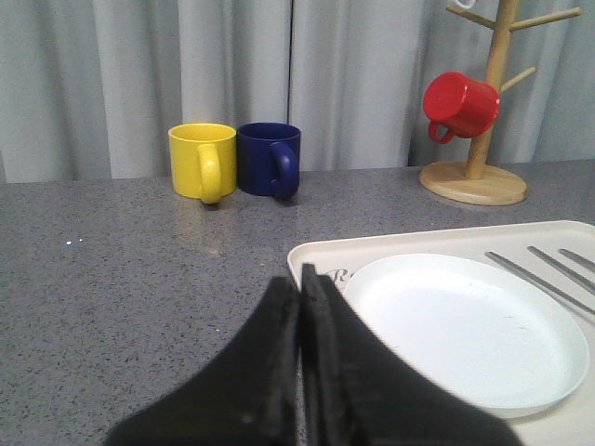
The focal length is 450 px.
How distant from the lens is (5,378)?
12.41 inches

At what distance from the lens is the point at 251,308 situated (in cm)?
39.4

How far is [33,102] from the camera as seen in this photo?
23.55 inches

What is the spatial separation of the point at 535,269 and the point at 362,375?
0.463 metres

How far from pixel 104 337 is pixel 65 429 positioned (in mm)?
82

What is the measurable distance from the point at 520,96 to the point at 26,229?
72.7 cm

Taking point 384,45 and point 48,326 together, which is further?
point 384,45

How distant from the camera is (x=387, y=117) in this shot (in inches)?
27.58

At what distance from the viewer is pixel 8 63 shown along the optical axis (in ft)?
1.866

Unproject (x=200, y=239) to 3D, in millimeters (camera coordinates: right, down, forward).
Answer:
(-108, 41, 503)

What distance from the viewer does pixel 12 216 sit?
536 mm

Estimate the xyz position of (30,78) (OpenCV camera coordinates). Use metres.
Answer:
(-0.342, -0.158, 0.586)

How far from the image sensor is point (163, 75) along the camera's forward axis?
25.22 inches

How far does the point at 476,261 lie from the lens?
47.9cm

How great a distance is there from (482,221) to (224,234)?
1.043ft

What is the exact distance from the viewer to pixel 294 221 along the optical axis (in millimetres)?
550

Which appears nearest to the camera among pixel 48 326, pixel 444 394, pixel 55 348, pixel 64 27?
pixel 444 394

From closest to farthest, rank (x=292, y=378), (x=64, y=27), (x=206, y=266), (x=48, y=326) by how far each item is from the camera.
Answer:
(x=292, y=378) < (x=48, y=326) < (x=206, y=266) < (x=64, y=27)

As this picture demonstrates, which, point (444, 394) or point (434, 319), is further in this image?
point (434, 319)

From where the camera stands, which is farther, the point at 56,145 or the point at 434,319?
the point at 56,145

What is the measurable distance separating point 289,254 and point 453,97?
0.959ft

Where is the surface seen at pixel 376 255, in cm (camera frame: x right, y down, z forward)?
(8.2, 5.6, 48.0)

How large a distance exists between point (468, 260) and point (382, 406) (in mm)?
408
